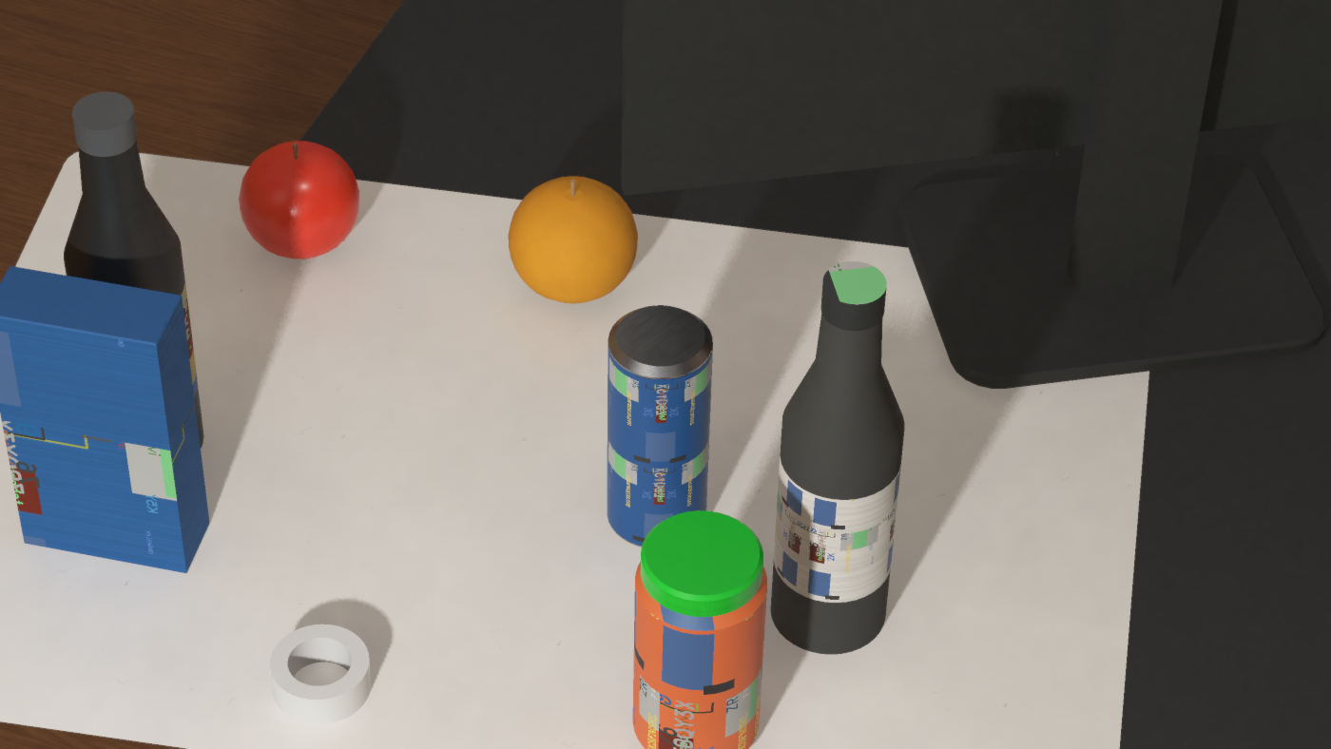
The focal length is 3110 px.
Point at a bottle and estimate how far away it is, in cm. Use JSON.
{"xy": [839, 476], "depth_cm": 150.6}
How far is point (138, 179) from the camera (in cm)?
156.3
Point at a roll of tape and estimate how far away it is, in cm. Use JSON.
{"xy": [322, 697], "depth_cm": 154.7}
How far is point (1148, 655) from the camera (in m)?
1.602
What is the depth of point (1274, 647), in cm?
160.7
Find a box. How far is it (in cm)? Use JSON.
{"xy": [101, 419], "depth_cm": 156.1}
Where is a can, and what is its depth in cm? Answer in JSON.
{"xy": [657, 418], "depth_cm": 157.5}
